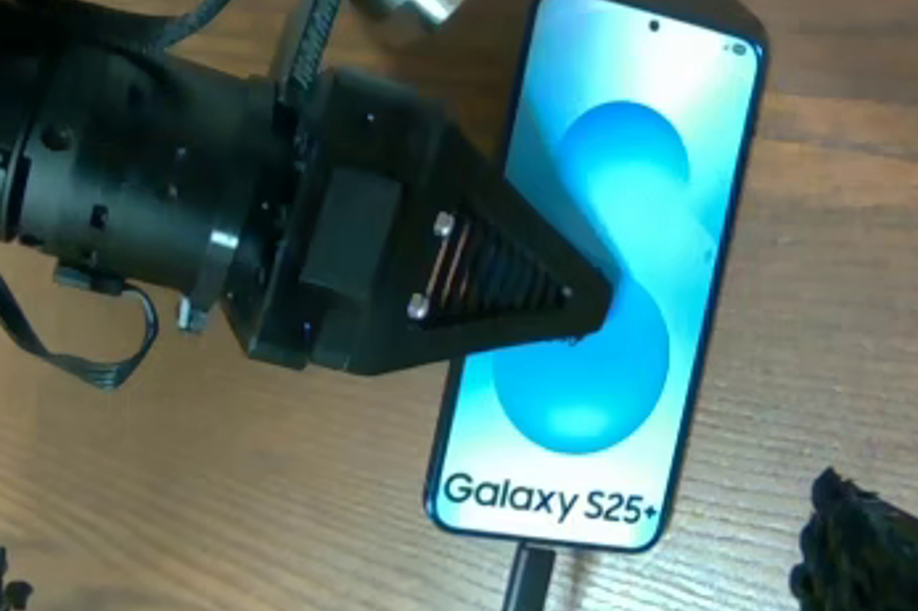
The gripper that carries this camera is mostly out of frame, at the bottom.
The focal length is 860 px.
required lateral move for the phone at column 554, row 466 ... right
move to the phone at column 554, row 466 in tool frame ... 54 mm to the right / 85 mm down / 134 mm forward
